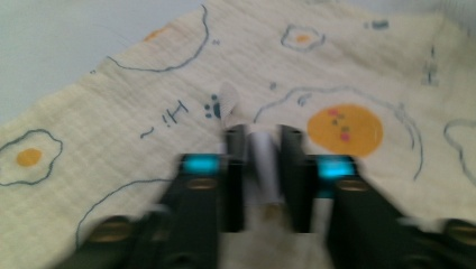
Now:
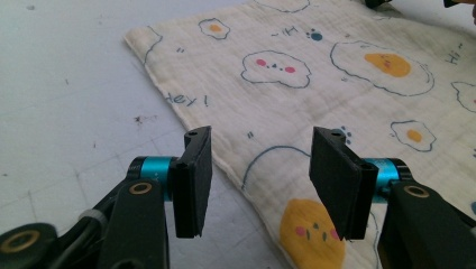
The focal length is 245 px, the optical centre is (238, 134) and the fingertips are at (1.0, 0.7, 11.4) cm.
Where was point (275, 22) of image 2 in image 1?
[151, 100]
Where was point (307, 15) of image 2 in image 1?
[202, 67]
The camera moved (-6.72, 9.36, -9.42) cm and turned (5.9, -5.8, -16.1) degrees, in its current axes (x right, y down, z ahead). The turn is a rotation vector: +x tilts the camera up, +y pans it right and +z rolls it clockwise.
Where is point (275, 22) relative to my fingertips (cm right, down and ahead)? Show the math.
In image 1: (151, 100)
Lens distortion: small
Without the rotation = (151, 100) rotated by (-5.9, 5.8, 16.1) degrees = (187, 107)
Shift in x = 187 − 275 = -88 px
Pixels from centre = 187 − 238 = -51 px
Depth = (focal length × move right − pixels from centre × move ahead) ÷ shift = (245 × (-6.72) − (-51) × (-9.42)) ÷ (-88) = (-1646.4 − 480.42) ÷ (-88) = -2126.82 ÷ (-88) = 24.2 cm
Right of the camera = (x − centre x) × depth ÷ focal length = (275 − 238) × 24.2 ÷ 245 = 3.7 cm
Down from the camera = (y − centre y) × depth ÷ focal length = (22 − 134) × 24.2 ÷ 245 = -11.1 cm
From the fingertips = (right, down, depth) − fingertips = (3.7, -11.1, 24.2) − (1.0, 0.7, 11.4) = (2.7, -11.8, 12.8) cm
Would the fingertips close on that exact spot? no
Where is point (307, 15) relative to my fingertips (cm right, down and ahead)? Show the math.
In image 1: (202, 67)
Lens distortion: small
Without the rotation = (202, 67) rotated by (-5.9, 5.8, 16.1) degrees = (243, 90)
Shift in y = 90 − 15 = 75 px
Pixels from centre = 90 − 134 = -44 px
Depth = (focal length × move down − pixels from centre × move ahead) ÷ shift = (245 × 9.36 − (-44) × (-9.42)) ÷ 75 = (2293.2 − 414.48) ÷ 75 = 1878.72 ÷ 75 = 25.0 cm
Right of the camera ≈ 7.1 cm
Down from the camera ≈ -12.4 cm
From the fingertips = (right, down, depth) − fingertips = (7.1, -12.4, 25.0) − (1.0, 0.7, 11.4) = (6.1, -13.1, 13.6) cm
Would the fingertips close on that exact spot? no
